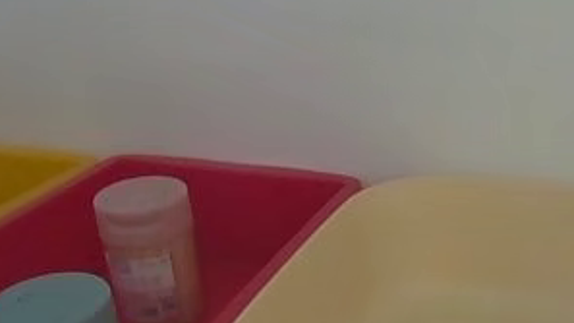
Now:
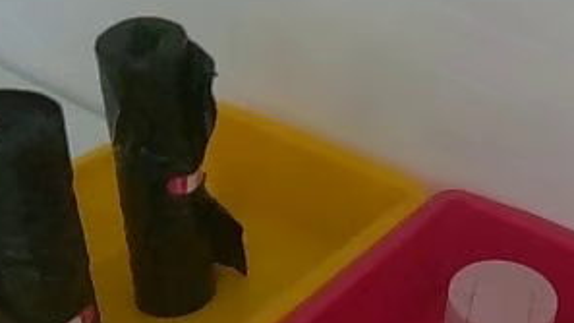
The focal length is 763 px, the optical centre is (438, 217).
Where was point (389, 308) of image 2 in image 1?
[70, 254]
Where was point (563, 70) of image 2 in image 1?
[177, 31]
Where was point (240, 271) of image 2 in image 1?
out of view
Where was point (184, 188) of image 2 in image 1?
out of view
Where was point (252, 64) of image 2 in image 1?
out of view
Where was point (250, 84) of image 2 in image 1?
out of view
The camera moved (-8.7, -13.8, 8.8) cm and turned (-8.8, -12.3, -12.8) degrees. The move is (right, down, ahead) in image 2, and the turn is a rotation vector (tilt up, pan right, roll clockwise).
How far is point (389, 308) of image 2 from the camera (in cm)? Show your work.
In image 1: (70, 254)
Lens distortion: small
Without the rotation = (70, 254) rotated by (8.8, 12.3, 12.8) degrees = (265, 79)
Shift in y = 79 - 308 = -229 px
Pixels from centre = 79 - 217 = -138 px
Depth = (focal length * move down - pixels from centre * move ahead) / shift = (763 * (-13.8) - (-138) * 8.8) / (-229) = (-10529.4 - (-1214.4)) / (-229) = -9315 / (-229) = 40.7 cm
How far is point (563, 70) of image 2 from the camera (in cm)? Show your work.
In image 1: (177, 31)
Lens distortion: small
Without the rotation = (177, 31) rotated by (8.8, 12.3, 12.8) degrees = (400, -124)
Shift in y = -124 - 70 = -194 px
Pixels from centre = -124 - 217 = -341 px
Depth = (focal length * move down - pixels from centre * move ahead) / shift = (763 * (-13.8) - (-341) * 8.8) / (-194) = (-10529.4 - (-3000.8)) / (-194) = -7528.6 / (-194) = 38.8 cm
